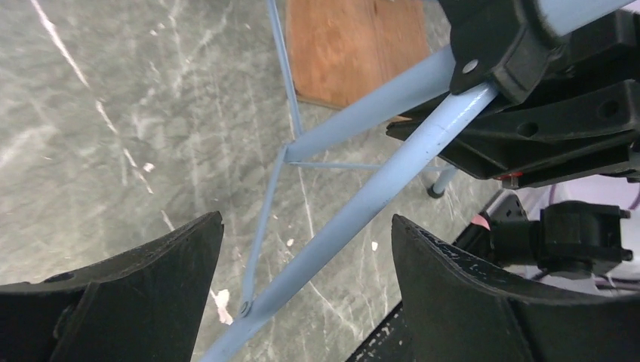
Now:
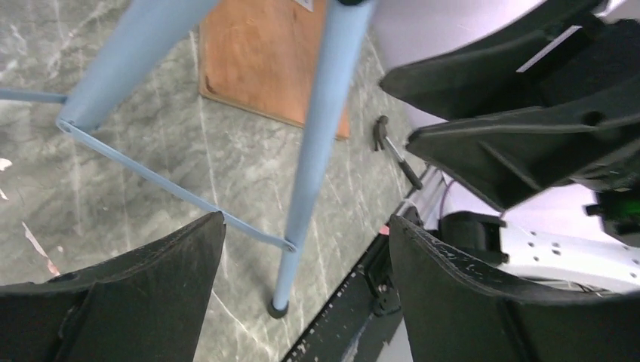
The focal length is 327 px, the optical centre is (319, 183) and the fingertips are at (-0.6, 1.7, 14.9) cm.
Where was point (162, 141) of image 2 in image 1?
[257, 141]
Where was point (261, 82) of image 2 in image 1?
[343, 79]
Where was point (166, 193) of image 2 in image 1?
[261, 187]
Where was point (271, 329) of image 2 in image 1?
[355, 309]
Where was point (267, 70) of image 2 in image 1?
[349, 67]
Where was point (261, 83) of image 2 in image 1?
[343, 80]
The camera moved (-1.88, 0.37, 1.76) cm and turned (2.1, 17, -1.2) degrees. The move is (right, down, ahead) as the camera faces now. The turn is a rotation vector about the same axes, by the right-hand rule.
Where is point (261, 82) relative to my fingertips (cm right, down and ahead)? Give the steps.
Match in image 1: (343, 79)
Lens distortion: small
With the camera's turn undone = (343, 79) rotated by (-2.1, -17, 1.2) degrees = (247, 90)
Disparity in x = 247 - 261 = -14 px
Pixels from centre = 247 - 319 = -72 px
Depth = (focal length * move right - pixels from centre * move ahead) / disparity = (327 * (-1.88) - (-72) * 1.76) / (-14) = (-614.76 - (-126.72)) / (-14) = -488.04 / (-14) = 34.9 cm
Right of the camera = (x - centre x) * depth / focal length = (261 - 319) * 34.9 / 327 = -6.2 cm
Down from the camera = (y - centre y) * depth / focal length = (82 - 183) * 34.9 / 327 = -10.8 cm
Offset = (right, down, depth) - fingertips = (-6.2, -10.8, 34.9) - (-0.6, 1.7, 14.9) = (-5.6, -12.5, 20.0) cm
Between the fingers? no
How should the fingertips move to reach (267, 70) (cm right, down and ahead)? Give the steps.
Match in image 1: (349, 67)
Lens distortion: small, but the parallax is too slight for a reliable depth
Depth ~ 36.5 cm
Right of the camera = (x - centre x) * depth / focal length = (267 - 319) * 36.5 / 327 = -5.8 cm
Down from the camera = (y - centre y) * depth / focal length = (70 - 183) * 36.5 / 327 = -12.6 cm
Offset = (right, down, depth) - fingertips = (-5.8, -12.6, 36.5) - (-0.6, 1.7, 14.9) = (-5.2, -14.3, 21.6) cm
Between the fingers? no
